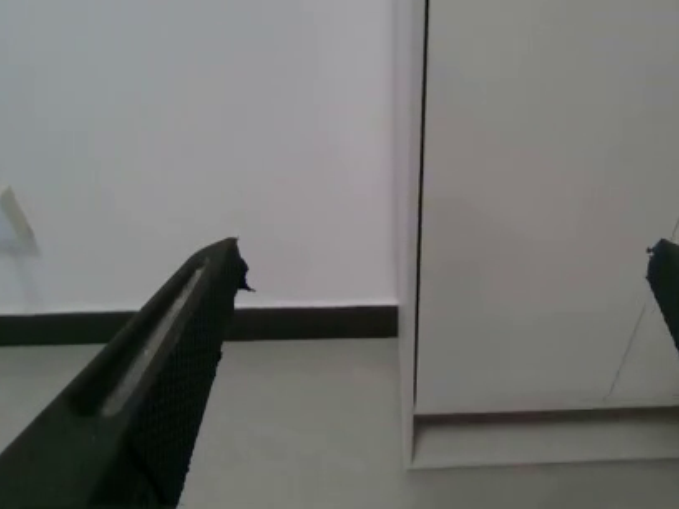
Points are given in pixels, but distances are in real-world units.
- distance the spot at (x=495, y=435) to the spot at (x=583, y=143): 398 mm
- range to the spot at (x=583, y=143): 355 mm
- closer: the spot at (x=580, y=357) or the spot at (x=535, y=50): the spot at (x=535, y=50)
